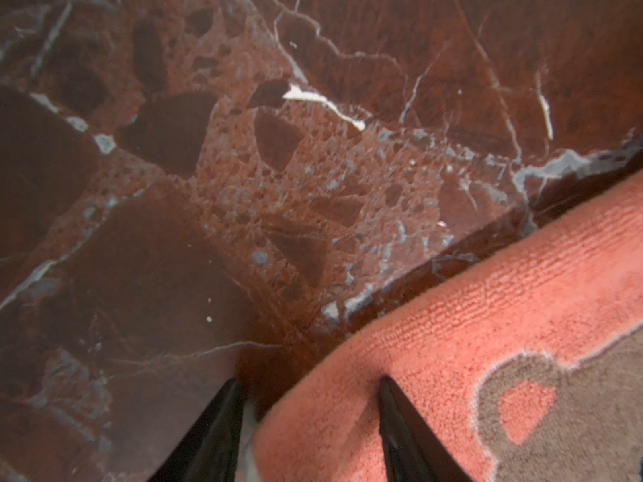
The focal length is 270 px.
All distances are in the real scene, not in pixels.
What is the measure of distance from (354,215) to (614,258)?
79 mm

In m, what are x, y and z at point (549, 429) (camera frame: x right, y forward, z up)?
(0.081, 0.099, -0.063)

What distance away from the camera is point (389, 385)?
0.288 ft

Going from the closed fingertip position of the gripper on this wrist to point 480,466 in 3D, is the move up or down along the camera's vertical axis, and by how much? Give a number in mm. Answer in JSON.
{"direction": "down", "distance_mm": 25}

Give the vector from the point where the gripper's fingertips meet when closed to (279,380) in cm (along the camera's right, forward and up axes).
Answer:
(-1.1, 0.3, 0.3)

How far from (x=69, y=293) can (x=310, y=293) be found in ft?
0.267

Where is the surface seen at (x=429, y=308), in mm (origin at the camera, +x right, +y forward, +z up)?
(34, 88, -20)

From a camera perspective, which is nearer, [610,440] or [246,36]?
[246,36]

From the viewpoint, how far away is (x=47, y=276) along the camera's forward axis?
87 millimetres

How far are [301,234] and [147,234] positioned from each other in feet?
0.167

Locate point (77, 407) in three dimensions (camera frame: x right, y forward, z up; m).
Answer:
(-0.087, 0.094, -0.056)

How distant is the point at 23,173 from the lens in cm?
8.2

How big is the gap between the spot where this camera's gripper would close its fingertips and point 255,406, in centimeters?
2.1

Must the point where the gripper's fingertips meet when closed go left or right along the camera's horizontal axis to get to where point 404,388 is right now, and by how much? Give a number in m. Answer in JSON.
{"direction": "right", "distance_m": 0.032}

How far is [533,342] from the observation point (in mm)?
93

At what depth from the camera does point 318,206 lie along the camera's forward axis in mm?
90

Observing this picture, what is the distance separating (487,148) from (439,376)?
0.238ft

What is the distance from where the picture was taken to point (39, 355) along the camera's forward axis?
9.0 centimetres

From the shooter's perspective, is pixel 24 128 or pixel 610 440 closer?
pixel 24 128

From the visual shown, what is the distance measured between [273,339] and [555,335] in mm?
95

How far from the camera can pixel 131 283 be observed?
8.9 centimetres

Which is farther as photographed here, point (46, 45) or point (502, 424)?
point (502, 424)

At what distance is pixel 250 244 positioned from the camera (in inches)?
3.55

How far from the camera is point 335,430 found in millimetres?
87

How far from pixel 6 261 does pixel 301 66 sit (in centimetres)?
11.3
